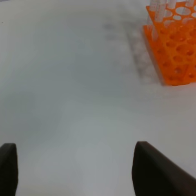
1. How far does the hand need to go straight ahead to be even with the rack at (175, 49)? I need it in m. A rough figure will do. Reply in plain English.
Depth-wise, along the approach, the rack at (175, 49) lies in front of the fingers by 0.24 metres.
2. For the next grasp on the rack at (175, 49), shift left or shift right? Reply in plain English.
To grasp the rack at (175, 49), the jaws have to slide right.
